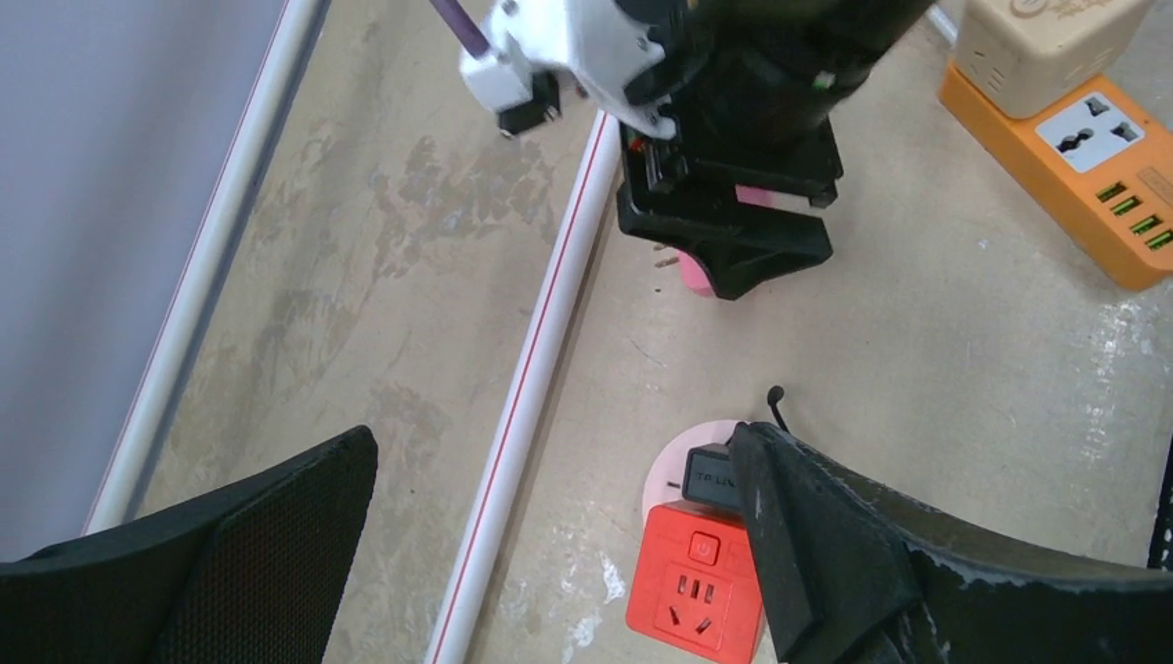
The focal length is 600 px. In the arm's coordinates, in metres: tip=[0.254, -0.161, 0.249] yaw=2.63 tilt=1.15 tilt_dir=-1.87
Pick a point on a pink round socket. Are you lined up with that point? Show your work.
Pink round socket: at (661, 487)
Where the gripper would land, going straight down: (713, 464)
Error right in the image ≈ -0.042 m
Error up in the image ≈ -0.011 m
Image right, in the arm's axes = (cos(yaw), sin(yaw)) = (cos(2.63), sin(2.63)) = (-0.872, 0.490)
Image up, in the arm's axes = (-sin(yaw), cos(yaw)) = (-0.490, -0.872)
Move = error right · image right + error up · image up = -0.042 · (-0.872, 0.490) + (-0.011) · (-0.490, -0.872) = (0.042, -0.011) m
New position = tip + move = (0.254, -0.161) + (0.042, -0.011) = (0.296, -0.172) m
Length of the move = √(0.042² + (-0.011)²) = 0.043 m
Lined up (within 0.02 m)? 0.043 ≥ 0.02, so no
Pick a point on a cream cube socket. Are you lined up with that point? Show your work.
Cream cube socket: at (1036, 44)
Where the gripper would land, going straight down: (713, 464)
Error right in the image ≈ 0.158 m
Error up in the image ≈ 0.180 m
Image right, in the arm's axes = (cos(yaw), sin(yaw)) = (cos(2.63), sin(2.63)) = (-0.872, 0.490)
Image up, in the arm's axes = (-sin(yaw), cos(yaw)) = (-0.490, -0.872)
Move = error right · image right + error up · image up = 0.158 · (-0.872, 0.490) + 0.180 · (-0.490, -0.872) = (-0.226, -0.080) m
New position = tip + move = (0.254, -0.161) + (-0.226, -0.080) = (0.028, -0.241) m
Length of the move = √((-0.226)² + (-0.080)²) = 0.240 m
Lined up (within 0.02 m)? 0.240 ≥ 0.02, so no
